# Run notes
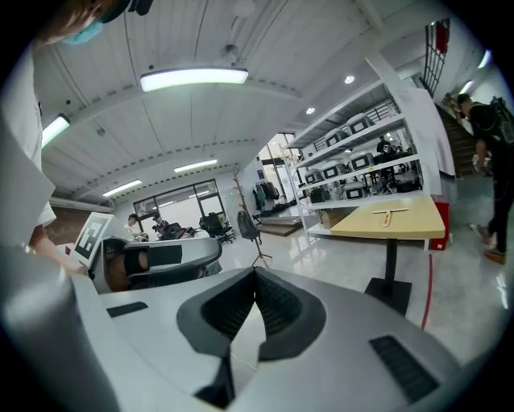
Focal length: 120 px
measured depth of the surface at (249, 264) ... 2.12 m
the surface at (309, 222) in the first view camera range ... 2.96 m
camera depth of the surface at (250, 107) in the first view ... 2.08 m
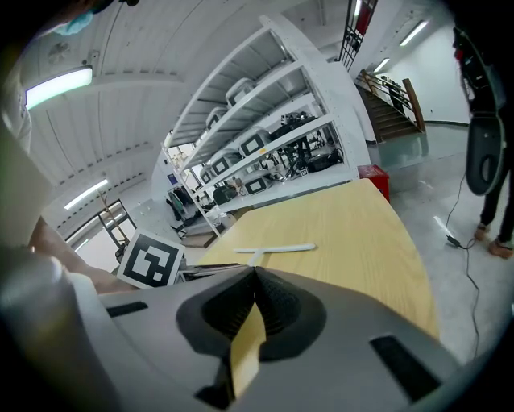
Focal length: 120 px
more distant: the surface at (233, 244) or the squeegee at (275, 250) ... The surface at (233, 244)
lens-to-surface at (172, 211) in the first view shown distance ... 4.00 m
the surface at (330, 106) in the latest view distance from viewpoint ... 0.57 m
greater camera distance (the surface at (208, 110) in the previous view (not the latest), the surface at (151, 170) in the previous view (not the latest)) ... The surface at (151, 170) in the previous view (not the latest)
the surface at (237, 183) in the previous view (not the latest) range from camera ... 1.83 m
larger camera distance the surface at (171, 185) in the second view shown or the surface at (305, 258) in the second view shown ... The surface at (171, 185) in the second view shown
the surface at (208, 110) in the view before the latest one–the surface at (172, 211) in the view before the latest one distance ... 3.73 m
